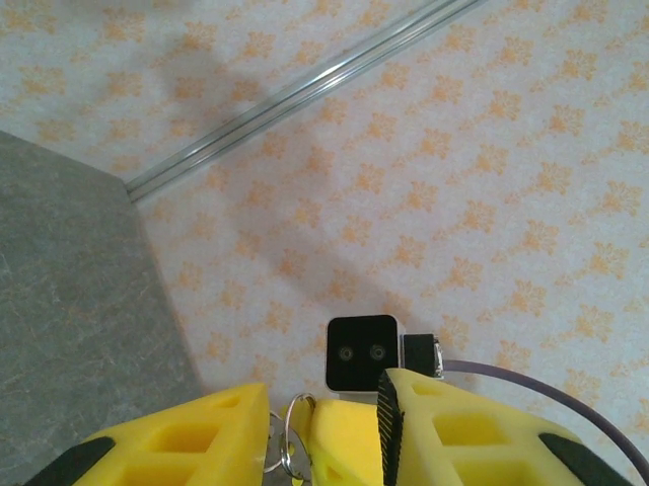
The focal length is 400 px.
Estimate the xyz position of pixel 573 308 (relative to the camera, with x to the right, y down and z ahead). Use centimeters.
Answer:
(37.2, 9.4, 57.9)

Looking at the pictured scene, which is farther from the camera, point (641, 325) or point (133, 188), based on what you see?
point (133, 188)

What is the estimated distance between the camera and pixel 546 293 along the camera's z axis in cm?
59.1

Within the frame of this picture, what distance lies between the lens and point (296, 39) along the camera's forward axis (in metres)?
0.612

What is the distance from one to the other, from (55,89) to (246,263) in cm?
37.5

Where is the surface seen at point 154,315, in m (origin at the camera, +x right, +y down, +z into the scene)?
(-0.263, 0.114, 0.632)

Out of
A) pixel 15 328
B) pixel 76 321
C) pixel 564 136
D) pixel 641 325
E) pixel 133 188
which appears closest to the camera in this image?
pixel 15 328

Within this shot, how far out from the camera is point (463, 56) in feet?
2.188

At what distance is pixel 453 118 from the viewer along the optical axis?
658 mm

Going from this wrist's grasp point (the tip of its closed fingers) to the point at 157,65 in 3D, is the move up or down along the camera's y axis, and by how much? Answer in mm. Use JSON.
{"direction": "up", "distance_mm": 280}

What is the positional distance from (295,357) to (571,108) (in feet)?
1.942

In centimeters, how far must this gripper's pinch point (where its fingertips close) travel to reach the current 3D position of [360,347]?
12.8

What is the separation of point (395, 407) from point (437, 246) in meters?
0.590

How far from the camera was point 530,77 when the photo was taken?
2.086 feet

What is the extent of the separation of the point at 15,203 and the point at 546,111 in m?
0.760

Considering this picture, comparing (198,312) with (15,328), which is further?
(198,312)

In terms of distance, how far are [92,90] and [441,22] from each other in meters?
0.560

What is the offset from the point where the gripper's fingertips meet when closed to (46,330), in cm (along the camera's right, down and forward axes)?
(-30.6, 6.2, 34.6)

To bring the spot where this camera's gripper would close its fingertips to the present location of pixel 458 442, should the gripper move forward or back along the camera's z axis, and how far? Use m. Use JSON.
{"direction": "back", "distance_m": 0.022}

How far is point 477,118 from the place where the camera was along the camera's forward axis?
64.9cm

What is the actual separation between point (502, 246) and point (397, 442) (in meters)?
0.604

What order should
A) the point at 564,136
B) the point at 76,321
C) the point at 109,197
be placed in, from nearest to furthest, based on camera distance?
the point at 76,321, the point at 564,136, the point at 109,197

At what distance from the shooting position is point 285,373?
2.190 ft

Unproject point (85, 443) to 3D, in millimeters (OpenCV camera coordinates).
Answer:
(-38, 33, 64)

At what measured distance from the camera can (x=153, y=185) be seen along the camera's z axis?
751 millimetres

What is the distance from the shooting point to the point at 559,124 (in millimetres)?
616

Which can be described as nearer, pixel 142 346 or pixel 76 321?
pixel 76 321
